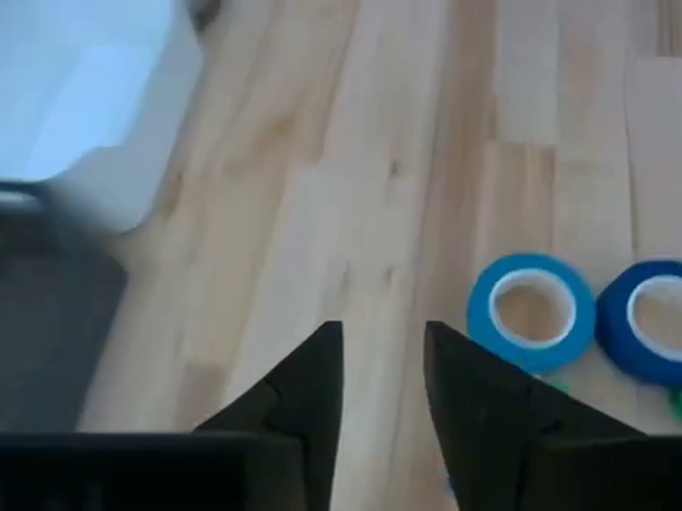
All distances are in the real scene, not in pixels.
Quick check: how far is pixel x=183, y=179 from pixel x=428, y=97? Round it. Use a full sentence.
From pixel x=183, y=179 to pixel x=428, y=97 it is 7 inches.
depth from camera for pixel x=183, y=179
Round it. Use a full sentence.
From the lens, pixel x=183, y=179 is about 13 inches away.
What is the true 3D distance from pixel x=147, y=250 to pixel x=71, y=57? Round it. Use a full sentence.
distance from pixel x=147, y=250 to pixel x=71, y=57 is roughly 8 inches
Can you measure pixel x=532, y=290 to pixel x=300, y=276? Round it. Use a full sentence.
The vector from pixel x=532, y=290 to pixel x=300, y=276 has a length of 5 inches.
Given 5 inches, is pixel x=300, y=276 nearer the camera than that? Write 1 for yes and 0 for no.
0
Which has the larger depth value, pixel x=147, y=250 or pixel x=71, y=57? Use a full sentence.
Of pixel x=147, y=250 and pixel x=71, y=57, the one with the larger depth is pixel x=71, y=57.
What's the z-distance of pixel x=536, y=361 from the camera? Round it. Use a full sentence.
The z-distance from the camera to pixel x=536, y=361 is 9 inches.
